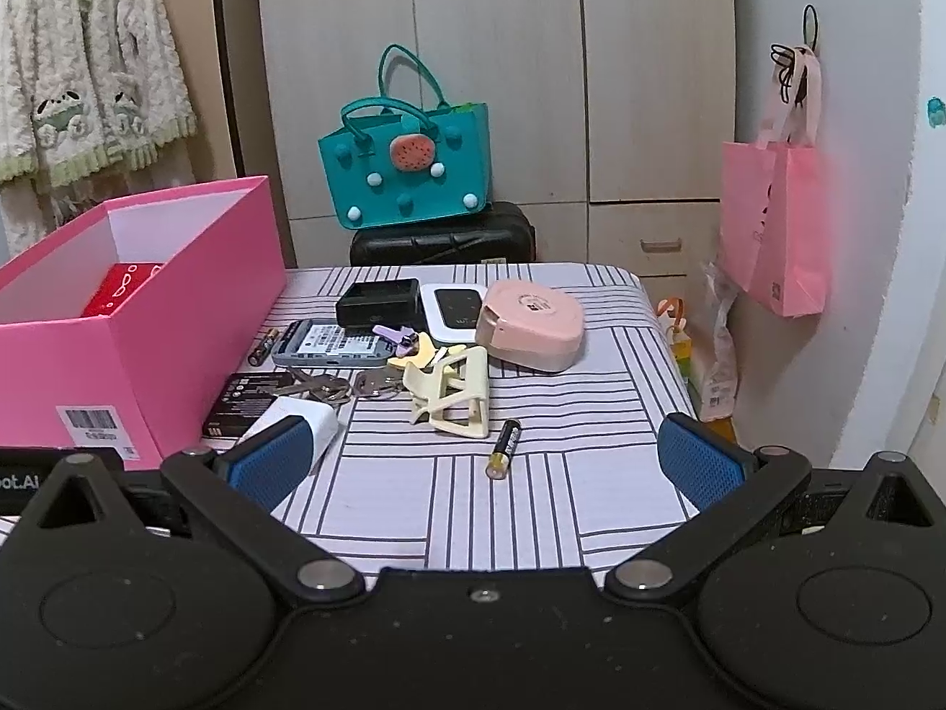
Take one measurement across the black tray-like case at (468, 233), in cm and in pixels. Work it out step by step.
True size ≈ 34.7 cm
Opposite edges: (355, 235), (534, 232)
Size in the image = √((534 − 355)² + (235 − 232)²) = 179 px
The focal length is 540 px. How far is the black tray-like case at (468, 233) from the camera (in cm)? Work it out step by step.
Depth = focal length × true size ÷ size in the image = 540 × 34.7 ÷ 179 = 104.7 cm
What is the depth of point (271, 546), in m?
0.060
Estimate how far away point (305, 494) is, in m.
0.264
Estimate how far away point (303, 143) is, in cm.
113.7
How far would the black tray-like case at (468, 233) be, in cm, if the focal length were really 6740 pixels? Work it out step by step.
Depth = focal length × true size ÷ size in the image = 6740 × 34.7 ÷ 179 = 1306.6 cm
